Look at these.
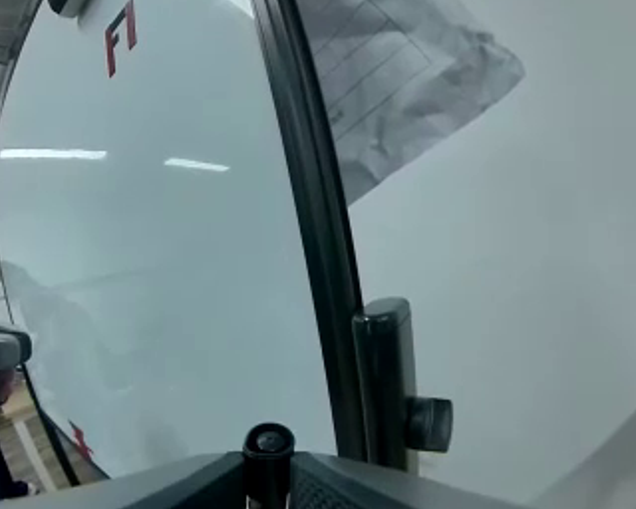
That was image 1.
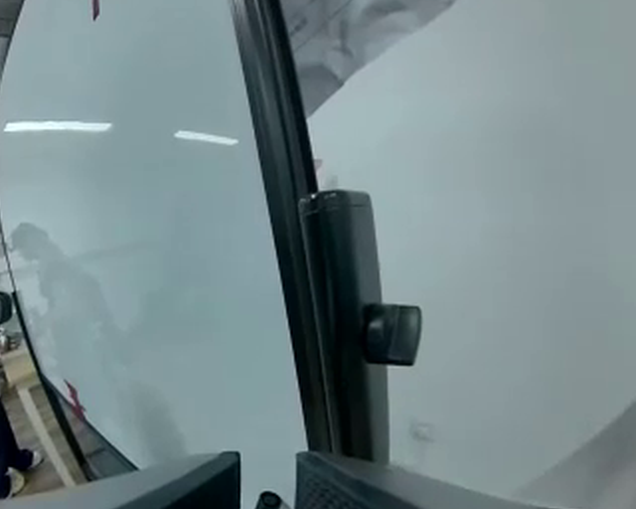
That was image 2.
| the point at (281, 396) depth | 15.8 cm. |
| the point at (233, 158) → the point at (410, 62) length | 9.7 cm. |
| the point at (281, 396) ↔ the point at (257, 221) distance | 9.9 cm. |
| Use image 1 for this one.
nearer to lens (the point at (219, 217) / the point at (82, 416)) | The point at (219, 217). |
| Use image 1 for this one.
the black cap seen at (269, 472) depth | 8.6 cm. |
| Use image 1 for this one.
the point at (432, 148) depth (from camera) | 15.1 cm. |
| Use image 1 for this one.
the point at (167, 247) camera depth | 19.8 cm. |
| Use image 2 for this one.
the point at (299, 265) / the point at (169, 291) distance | 12.0 cm. |
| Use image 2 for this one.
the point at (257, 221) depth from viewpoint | 14.9 cm. |
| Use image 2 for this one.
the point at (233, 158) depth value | 15.0 cm. |
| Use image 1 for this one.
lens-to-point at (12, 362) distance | 14.6 cm. |
